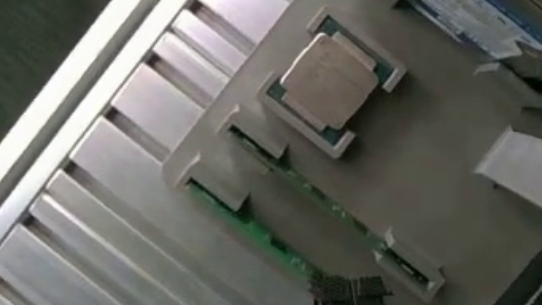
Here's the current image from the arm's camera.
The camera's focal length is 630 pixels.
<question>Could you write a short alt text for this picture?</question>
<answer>A processor chip and two green circuit sticks sit in holders on a grey surface beside a row of metal bars.</answer>
<question>From this vantage point, how far off is the ram near <266, 232>? Report lengths in inches.</question>
<answer>About 13.6 inches</answer>
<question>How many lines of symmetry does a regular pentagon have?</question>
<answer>A regular pentagon has five lines of symmetry.</answer>
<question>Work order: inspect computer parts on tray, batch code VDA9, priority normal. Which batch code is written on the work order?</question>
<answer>VDA9</answer>
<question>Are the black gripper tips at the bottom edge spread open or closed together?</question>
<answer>Closed, or nearly so</answer>
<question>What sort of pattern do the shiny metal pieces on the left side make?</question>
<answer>Parallel stripes</answer>
<question>I need the width of the square processor chip near <328, 86>. Report lengths in inches.</question>
<answer>About 1.7 inches</answer>
